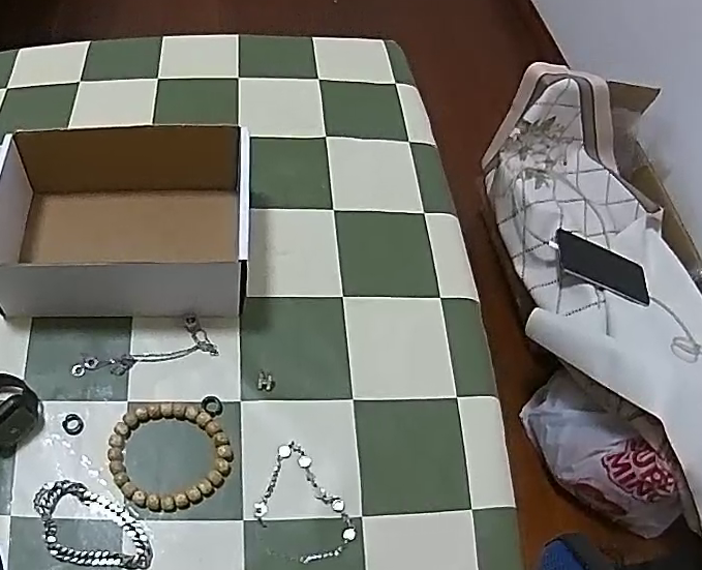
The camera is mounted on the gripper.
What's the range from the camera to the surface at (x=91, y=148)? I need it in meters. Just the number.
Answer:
0.45
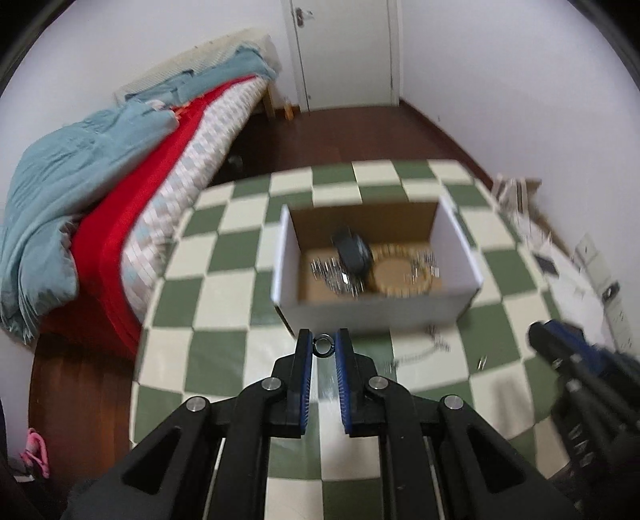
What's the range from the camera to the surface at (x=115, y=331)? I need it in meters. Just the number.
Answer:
0.38
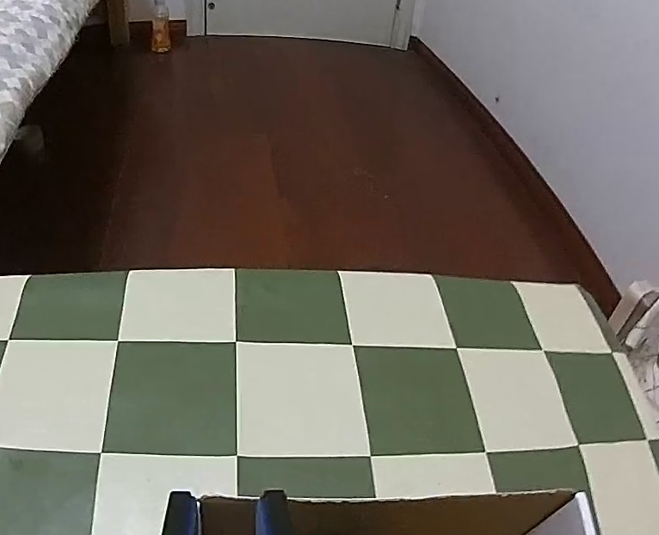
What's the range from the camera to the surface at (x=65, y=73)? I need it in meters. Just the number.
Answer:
1.67
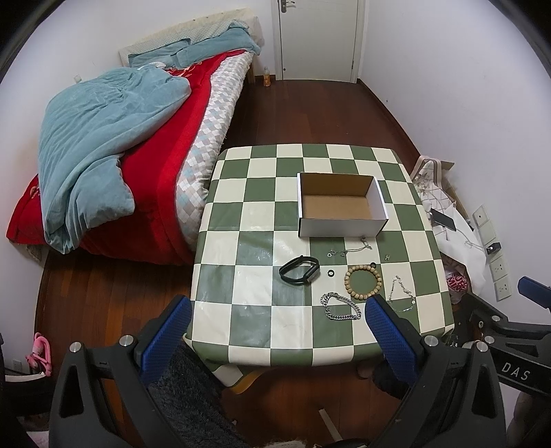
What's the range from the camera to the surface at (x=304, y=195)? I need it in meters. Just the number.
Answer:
0.50
